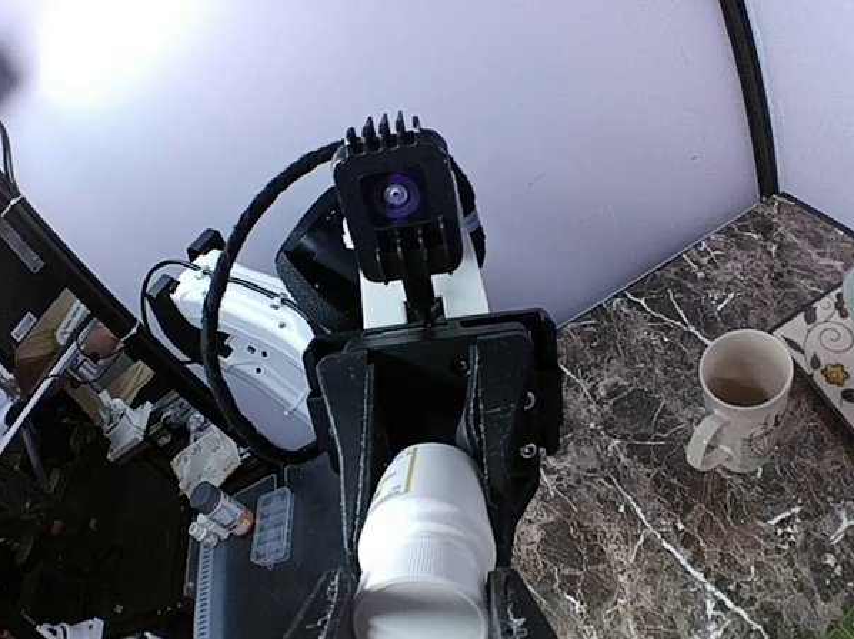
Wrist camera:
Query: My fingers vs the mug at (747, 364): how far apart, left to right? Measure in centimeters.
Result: From here, 31.9 cm to the right.
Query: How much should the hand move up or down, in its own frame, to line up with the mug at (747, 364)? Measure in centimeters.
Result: Go 10.4 cm down.
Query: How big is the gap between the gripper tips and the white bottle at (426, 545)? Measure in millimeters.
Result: Roughly 12 mm.
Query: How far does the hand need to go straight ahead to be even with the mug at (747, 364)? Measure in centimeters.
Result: That'd be 29.3 cm.
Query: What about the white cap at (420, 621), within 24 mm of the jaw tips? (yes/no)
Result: Yes
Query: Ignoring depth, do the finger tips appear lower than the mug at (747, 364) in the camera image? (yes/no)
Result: Yes.
